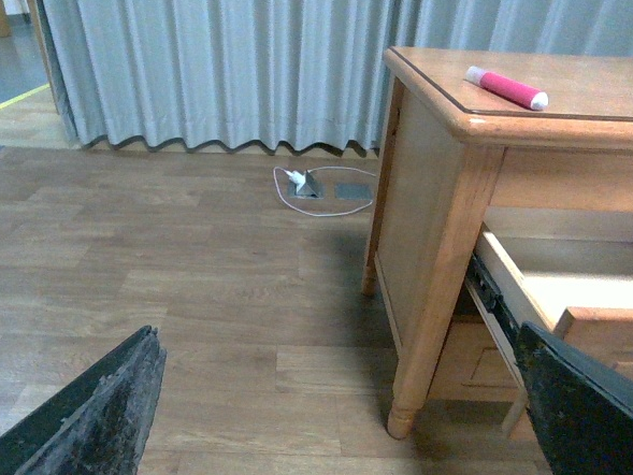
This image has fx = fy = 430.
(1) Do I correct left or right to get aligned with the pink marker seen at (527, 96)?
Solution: right
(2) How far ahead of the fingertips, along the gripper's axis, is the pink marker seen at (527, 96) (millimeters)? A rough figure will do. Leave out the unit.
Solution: 322
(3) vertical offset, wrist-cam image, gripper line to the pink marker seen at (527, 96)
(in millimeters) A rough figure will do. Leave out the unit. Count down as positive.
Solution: -5
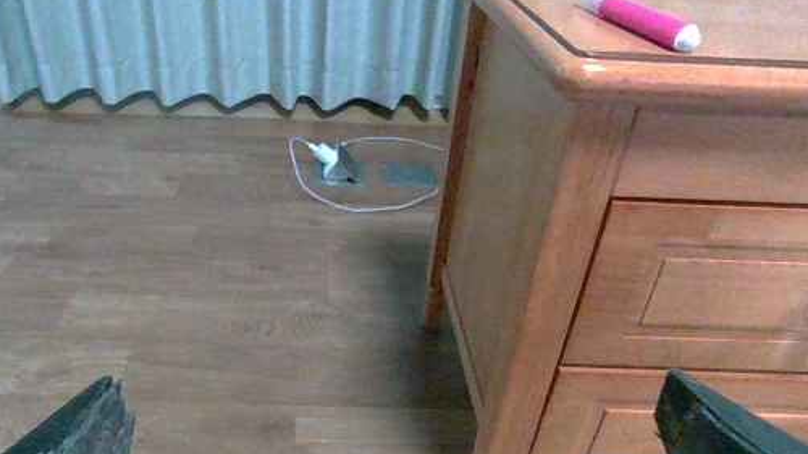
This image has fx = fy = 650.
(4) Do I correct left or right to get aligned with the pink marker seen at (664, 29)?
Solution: right
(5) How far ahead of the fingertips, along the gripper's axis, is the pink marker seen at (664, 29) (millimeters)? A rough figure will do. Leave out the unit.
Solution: 332
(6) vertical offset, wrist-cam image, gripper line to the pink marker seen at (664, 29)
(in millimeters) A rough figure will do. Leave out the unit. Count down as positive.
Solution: -4
